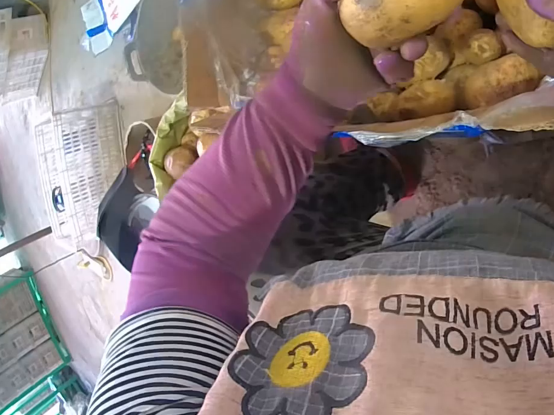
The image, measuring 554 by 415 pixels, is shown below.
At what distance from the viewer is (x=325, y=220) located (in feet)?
1.522

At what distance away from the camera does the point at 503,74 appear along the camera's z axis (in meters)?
0.338

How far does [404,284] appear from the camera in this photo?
177 millimetres

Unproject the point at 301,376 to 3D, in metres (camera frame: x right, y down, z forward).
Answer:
(0.007, 0.071, 0.147)

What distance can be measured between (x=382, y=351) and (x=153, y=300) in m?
0.198

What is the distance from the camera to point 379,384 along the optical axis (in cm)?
13.1

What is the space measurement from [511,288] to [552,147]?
1.789 feet

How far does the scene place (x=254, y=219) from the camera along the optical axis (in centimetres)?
31.1

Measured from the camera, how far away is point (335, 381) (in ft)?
0.466

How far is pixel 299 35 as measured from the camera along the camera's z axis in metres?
0.263

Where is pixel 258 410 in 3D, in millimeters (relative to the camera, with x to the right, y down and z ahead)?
(-13, 82, 139)

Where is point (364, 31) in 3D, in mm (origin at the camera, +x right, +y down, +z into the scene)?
(54, -124, 236)

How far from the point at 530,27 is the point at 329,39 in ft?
0.492

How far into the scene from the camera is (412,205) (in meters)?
0.718

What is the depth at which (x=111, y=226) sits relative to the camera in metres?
1.025
